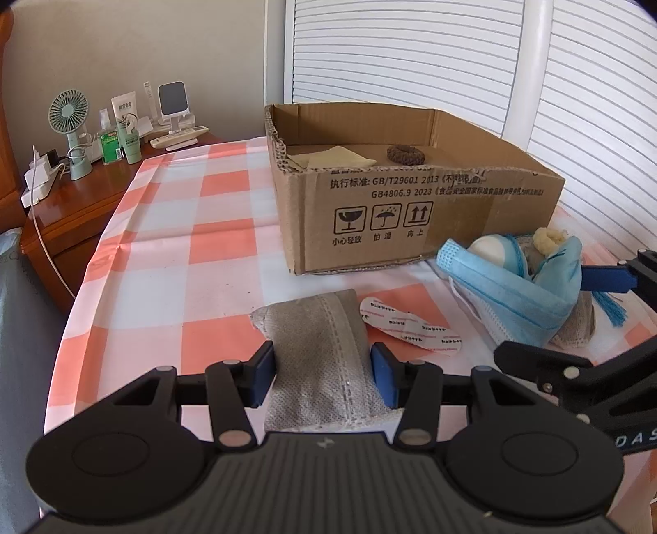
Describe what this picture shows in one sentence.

A black robotic gripper reaches towards a folded grey-brown cloth on a checked tablecloth, with an open cardboard box and a blue face mask nearby and a small fan on a wooden cabinet behind.

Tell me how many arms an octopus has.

An octopus has eight arms.

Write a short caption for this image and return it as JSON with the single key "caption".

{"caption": "A gripper over a checked tablecloth with a cardboard box and assorted small items"}

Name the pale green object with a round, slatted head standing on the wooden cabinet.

It is a small desk fan.

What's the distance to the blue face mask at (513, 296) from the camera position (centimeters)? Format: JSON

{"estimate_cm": 14}

